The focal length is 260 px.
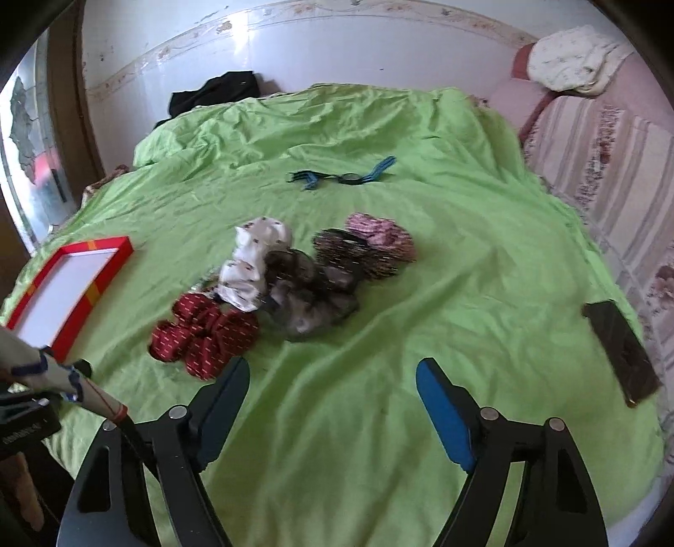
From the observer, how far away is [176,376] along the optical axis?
0.190m

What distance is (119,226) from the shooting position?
0.404 metres

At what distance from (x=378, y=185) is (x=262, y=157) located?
308 mm

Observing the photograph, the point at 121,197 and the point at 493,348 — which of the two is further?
the point at 121,197

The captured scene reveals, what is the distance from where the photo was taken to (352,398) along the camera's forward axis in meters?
0.178

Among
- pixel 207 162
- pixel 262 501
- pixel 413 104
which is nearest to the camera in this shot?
pixel 262 501

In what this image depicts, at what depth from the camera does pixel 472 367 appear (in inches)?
7.27

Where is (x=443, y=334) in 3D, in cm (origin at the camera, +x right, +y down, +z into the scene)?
(10.1, 4.0, 21.8)

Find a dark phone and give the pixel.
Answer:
(623, 349)

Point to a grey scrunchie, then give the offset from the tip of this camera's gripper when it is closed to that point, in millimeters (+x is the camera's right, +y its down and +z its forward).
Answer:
[311, 303], offset (-18, -26, 76)

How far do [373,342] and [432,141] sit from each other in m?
0.462

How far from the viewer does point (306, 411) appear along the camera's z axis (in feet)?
0.557

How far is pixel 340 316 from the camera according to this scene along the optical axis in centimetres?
22.0

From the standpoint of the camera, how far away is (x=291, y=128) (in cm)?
51.6

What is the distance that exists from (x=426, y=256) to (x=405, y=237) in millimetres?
69

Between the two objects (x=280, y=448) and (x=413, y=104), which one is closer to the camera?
(x=280, y=448)

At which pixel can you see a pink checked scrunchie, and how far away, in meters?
(383, 235), 0.237 meters

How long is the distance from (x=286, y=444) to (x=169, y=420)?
112 millimetres

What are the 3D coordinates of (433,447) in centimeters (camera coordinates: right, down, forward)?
(6.9, 10.7, 14.3)

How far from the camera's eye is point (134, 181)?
51.3 centimetres
